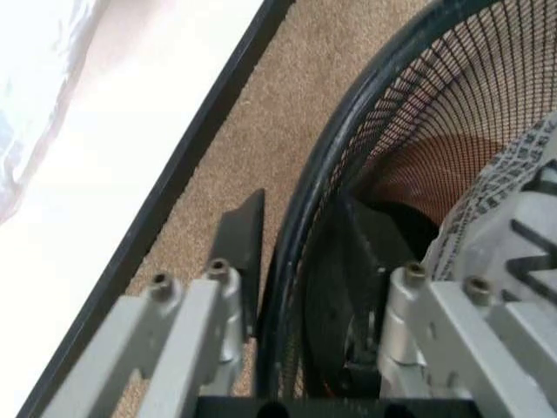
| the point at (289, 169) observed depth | 0.37 meters |
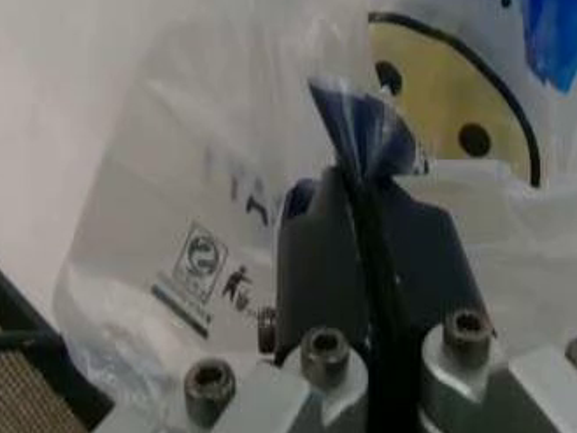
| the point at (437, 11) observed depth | 0.34 meters |
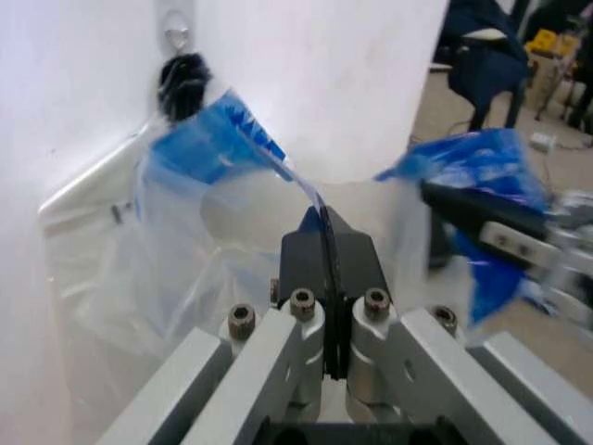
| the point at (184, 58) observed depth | 0.32 meters |
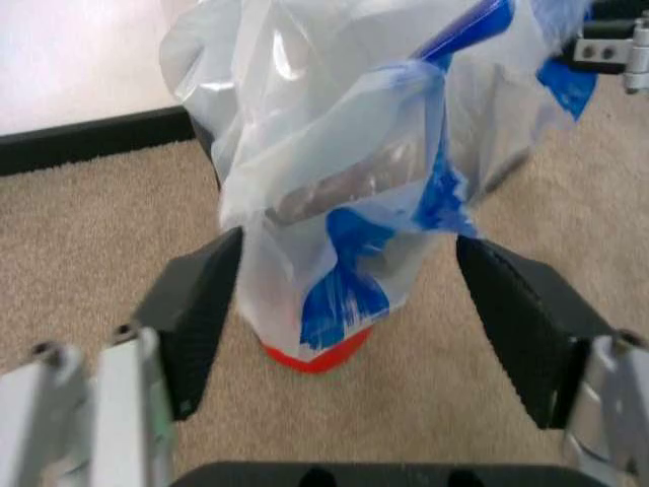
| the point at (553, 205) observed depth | 0.62 meters |
